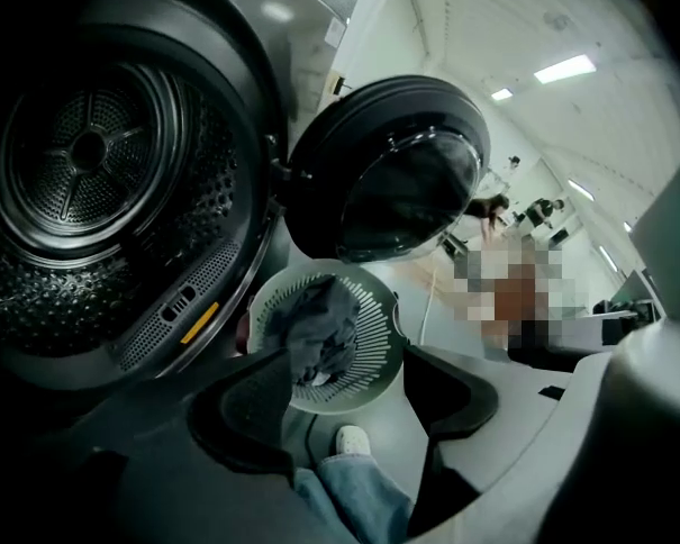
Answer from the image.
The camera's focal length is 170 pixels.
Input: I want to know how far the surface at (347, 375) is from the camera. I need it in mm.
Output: Approximately 469 mm.
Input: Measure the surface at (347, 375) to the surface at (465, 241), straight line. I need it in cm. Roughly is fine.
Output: The distance is about 230 cm.
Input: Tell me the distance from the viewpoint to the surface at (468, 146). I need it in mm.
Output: Somewhere near 198 mm.
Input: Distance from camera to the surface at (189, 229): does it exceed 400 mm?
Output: No
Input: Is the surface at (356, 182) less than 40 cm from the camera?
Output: Yes
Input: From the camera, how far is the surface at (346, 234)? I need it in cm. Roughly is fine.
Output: About 30 cm from the camera.
